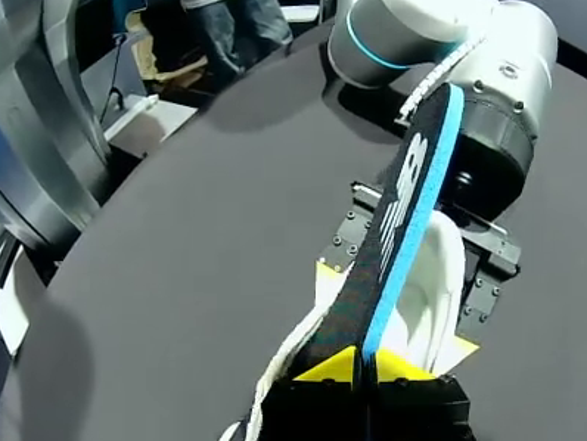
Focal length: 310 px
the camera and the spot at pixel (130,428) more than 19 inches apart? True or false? false
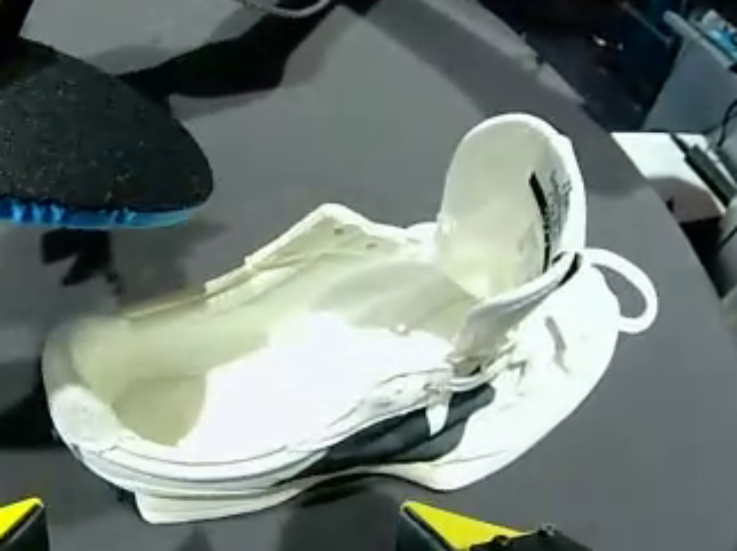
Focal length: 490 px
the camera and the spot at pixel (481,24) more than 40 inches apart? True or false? false
